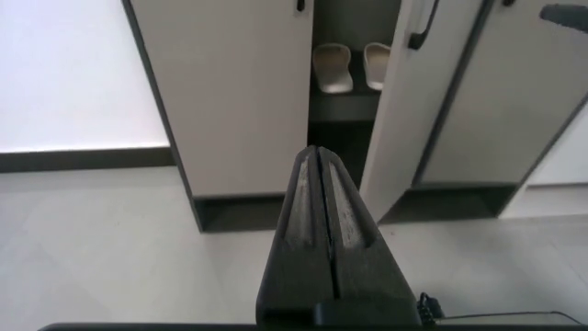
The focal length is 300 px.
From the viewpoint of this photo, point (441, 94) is 39.9 cm away.
